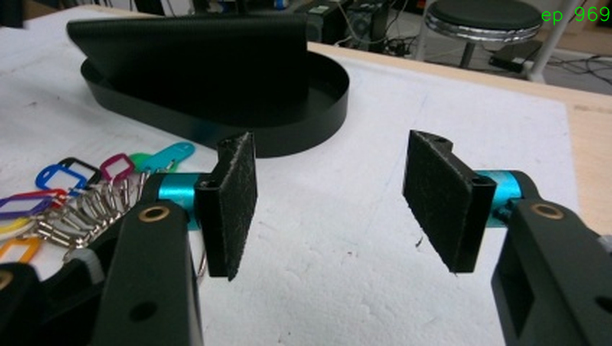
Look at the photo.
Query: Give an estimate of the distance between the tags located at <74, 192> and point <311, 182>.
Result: roughly 6.7 in
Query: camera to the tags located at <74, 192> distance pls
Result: Roughly 8.8 in from the viewpoint.
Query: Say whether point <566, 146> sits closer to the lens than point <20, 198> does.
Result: No
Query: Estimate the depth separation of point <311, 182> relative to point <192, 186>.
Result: 5.9 in farther.
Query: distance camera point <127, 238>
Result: The depth is 2.5 in.
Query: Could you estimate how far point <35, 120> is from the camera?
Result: Its depth is about 12.0 in.
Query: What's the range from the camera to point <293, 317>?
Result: The camera is 6.3 in from point <293, 317>.
